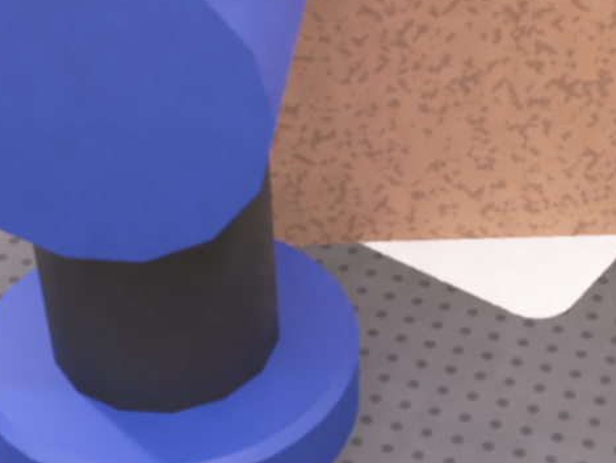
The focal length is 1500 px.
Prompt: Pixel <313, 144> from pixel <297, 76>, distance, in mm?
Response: Looks like 33 mm.

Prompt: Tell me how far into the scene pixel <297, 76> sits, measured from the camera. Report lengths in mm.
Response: 596 mm from the camera.

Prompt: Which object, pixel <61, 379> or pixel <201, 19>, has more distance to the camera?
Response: Pixel <61, 379>.

